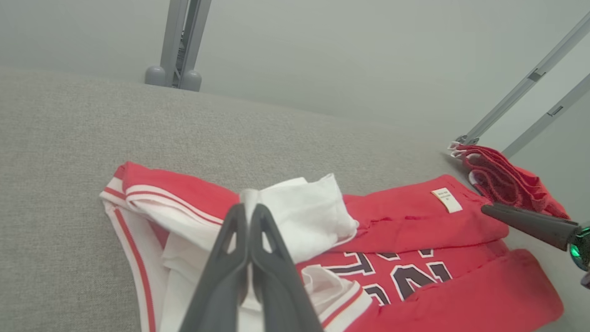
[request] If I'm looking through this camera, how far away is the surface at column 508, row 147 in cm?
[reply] About 105.2 centimetres
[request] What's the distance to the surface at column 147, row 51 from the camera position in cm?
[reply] About 56.9 centimetres
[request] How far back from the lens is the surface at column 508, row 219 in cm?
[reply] About 35.6 centimetres
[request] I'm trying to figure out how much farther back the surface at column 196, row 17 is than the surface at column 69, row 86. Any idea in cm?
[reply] About 28.8 centimetres
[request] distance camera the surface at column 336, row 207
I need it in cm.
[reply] About 18.9 centimetres
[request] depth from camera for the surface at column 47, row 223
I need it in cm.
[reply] About 16.7 centimetres
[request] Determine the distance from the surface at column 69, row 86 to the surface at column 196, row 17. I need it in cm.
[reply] About 35.1 centimetres
